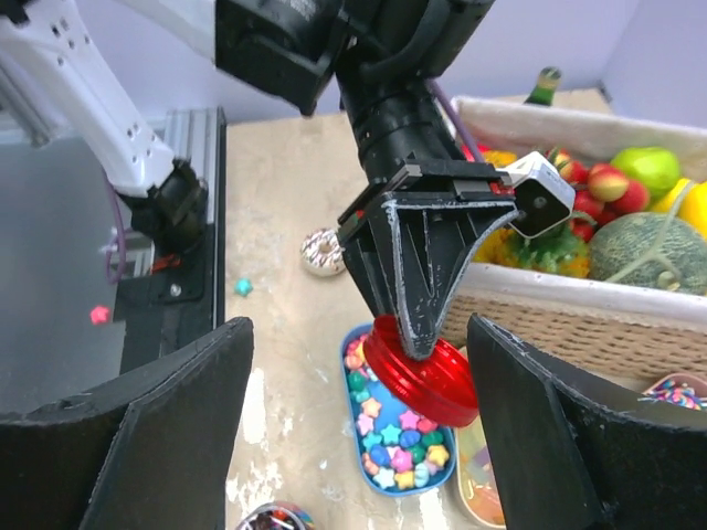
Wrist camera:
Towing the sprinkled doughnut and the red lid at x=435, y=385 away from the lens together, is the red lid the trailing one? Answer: yes
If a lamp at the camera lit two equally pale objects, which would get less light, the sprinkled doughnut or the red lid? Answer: the sprinkled doughnut
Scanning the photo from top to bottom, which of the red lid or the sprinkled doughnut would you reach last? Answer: the red lid
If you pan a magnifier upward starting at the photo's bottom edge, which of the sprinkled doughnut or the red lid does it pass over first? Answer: the red lid
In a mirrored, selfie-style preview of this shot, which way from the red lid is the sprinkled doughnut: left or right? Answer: right
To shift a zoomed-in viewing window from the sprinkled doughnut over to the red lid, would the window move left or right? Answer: right
